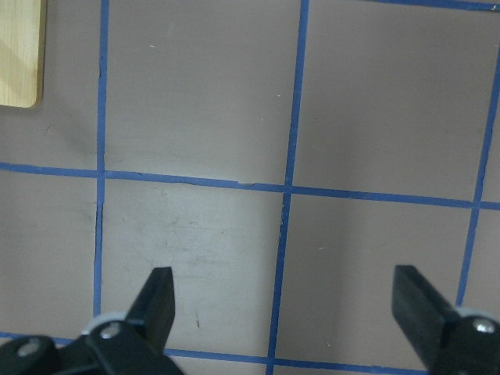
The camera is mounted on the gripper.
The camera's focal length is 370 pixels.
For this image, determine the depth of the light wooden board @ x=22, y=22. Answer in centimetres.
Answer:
43.7 centimeters
